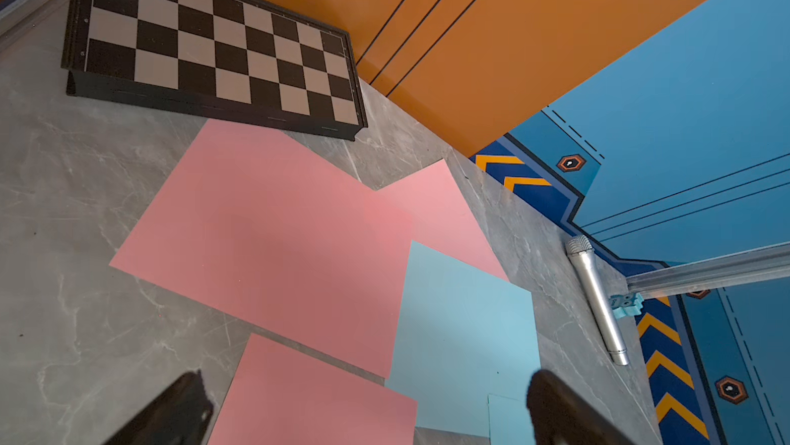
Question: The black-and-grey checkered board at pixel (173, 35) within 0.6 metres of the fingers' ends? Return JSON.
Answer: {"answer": true}

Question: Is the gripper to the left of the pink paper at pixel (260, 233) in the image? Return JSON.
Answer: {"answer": false}

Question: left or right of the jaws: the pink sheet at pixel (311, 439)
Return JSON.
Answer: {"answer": "left"}

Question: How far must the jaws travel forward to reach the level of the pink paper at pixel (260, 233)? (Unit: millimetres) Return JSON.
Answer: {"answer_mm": 247}

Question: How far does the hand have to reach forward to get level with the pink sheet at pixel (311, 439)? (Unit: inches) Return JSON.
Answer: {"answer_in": 4.9}

